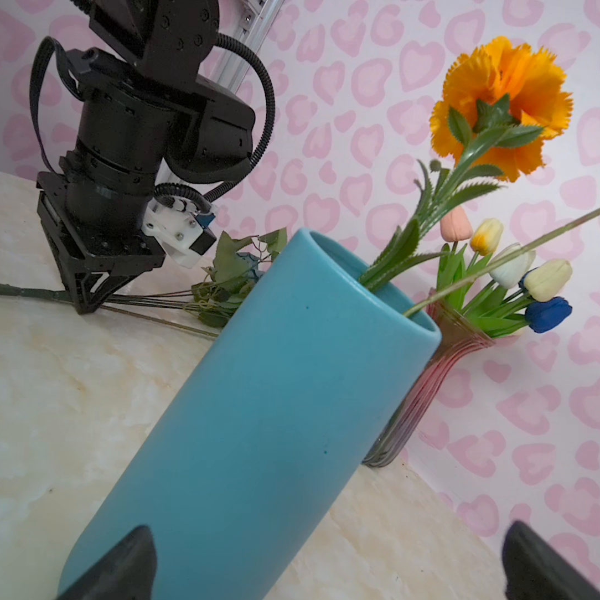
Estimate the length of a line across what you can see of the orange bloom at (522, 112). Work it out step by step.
Physical size ≈ 7.4 cm
Edges: (444, 83), (565, 129)
Apparent size = √((565 − 444)² + (129 − 83)²) = 129 px
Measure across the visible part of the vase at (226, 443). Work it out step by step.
Physical size ≈ 7.8 cm
Edges: (170, 403), (324, 514)
Apparent size = √((324 − 170)² + (514 − 403)²) = 190 px
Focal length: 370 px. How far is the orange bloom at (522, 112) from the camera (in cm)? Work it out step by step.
Distance from the camera = focal length × physical size / apparent size = 370 × 7.4 / 129 = 21.2 cm
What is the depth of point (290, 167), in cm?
67.1
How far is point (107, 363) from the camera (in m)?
0.334
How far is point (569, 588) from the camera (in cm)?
7.1
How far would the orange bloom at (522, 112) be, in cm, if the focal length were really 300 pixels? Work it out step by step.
Distance from the camera = focal length × physical size / apparent size = 300 × 7.4 / 129 = 17.2 cm
